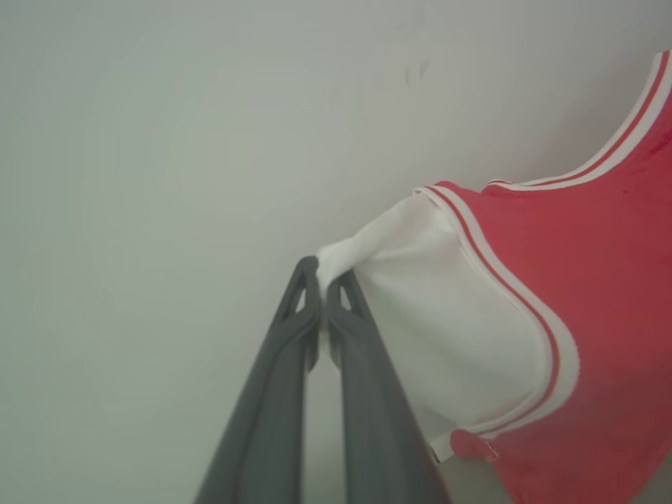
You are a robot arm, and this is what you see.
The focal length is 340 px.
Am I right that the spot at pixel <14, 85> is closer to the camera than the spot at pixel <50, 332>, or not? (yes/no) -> Yes
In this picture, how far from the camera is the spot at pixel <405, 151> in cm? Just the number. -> 27.3
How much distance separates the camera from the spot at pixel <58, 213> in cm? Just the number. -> 25.1
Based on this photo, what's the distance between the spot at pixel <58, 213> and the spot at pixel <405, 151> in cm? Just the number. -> 26.9
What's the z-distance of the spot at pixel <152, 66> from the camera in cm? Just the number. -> 22.0
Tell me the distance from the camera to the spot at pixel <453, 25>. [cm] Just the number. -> 23.6
